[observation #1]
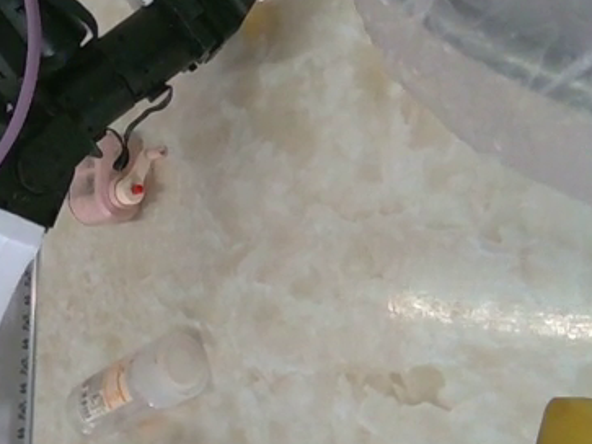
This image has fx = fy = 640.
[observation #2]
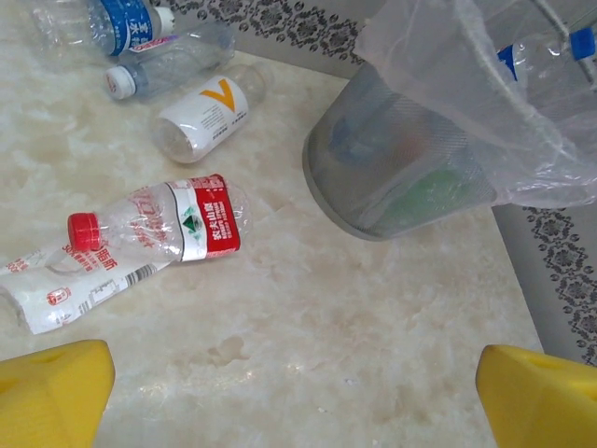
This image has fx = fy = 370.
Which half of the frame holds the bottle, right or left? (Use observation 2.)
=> Left
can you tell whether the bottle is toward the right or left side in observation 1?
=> Left
